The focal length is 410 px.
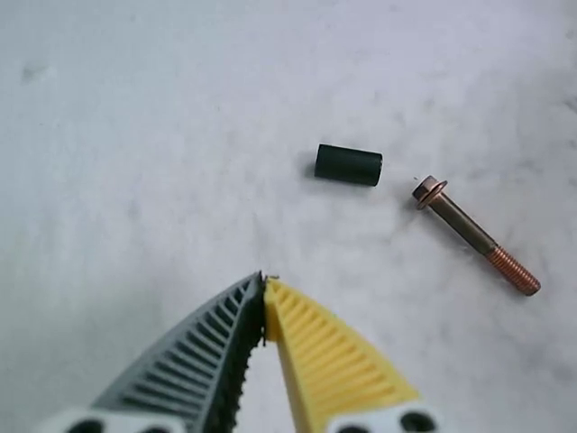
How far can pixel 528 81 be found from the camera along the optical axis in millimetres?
244

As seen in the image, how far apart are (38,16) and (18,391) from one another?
0.683ft

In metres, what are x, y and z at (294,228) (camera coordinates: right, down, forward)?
(0.007, 0.008, 0.199)

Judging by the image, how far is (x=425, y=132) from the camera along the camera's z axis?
0.742ft

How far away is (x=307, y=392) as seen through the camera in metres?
0.086

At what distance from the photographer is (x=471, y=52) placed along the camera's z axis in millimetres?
250

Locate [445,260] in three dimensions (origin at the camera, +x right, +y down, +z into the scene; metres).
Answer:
(0.079, 0.023, 0.197)

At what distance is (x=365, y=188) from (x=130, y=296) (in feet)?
0.408

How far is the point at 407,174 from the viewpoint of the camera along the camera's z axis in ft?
0.705

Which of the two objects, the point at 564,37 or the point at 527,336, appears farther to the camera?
the point at 564,37

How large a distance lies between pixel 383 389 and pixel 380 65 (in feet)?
0.670

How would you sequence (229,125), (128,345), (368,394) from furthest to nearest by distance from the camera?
1. (229,125)
2. (128,345)
3. (368,394)

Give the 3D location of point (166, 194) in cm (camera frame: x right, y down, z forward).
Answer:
(-5.7, -0.9, 20.4)

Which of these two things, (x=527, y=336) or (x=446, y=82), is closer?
(x=527, y=336)

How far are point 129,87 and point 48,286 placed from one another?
0.370 feet

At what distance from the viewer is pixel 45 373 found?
0.558 feet

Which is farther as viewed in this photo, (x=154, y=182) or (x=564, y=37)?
(x=564, y=37)

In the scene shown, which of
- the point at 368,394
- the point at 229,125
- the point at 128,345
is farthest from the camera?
the point at 229,125

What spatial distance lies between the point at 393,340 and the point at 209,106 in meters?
0.151

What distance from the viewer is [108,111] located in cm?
22.1

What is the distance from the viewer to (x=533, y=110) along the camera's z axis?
0.773ft

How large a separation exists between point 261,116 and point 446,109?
105 millimetres

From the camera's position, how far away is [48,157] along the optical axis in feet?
0.685
